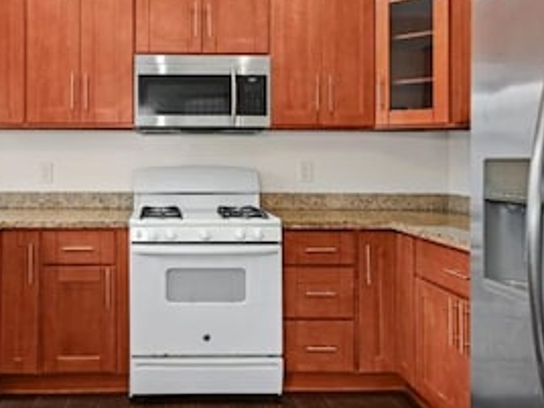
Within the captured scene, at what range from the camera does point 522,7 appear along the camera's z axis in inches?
69.8

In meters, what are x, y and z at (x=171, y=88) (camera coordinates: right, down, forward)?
(-0.57, -0.65, 3.41)

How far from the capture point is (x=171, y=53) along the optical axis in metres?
3.41

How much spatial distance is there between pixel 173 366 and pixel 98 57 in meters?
1.71

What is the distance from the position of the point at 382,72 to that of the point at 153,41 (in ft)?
4.27

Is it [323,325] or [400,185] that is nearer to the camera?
[323,325]

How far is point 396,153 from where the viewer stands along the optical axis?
4065 millimetres

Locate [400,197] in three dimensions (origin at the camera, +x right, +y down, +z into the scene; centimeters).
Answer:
(77, -5, 407)

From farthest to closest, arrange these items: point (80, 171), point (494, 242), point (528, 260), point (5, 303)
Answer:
point (80, 171), point (5, 303), point (494, 242), point (528, 260)

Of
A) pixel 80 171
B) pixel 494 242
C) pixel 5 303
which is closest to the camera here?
pixel 494 242

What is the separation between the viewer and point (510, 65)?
5.99 ft

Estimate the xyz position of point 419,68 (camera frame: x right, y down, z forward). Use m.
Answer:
(0.77, -0.74, 3.50)

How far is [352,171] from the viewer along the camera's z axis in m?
4.03

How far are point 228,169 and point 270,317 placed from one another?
3.16ft

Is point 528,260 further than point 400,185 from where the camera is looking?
No

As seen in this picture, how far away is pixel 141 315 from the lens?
3.17m

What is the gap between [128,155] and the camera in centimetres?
373

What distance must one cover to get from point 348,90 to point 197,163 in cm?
98

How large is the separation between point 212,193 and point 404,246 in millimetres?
1125

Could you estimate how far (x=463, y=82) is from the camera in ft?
10.6

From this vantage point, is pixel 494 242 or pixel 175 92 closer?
pixel 494 242

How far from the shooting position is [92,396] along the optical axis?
3221mm

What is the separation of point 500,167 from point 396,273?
1594 mm
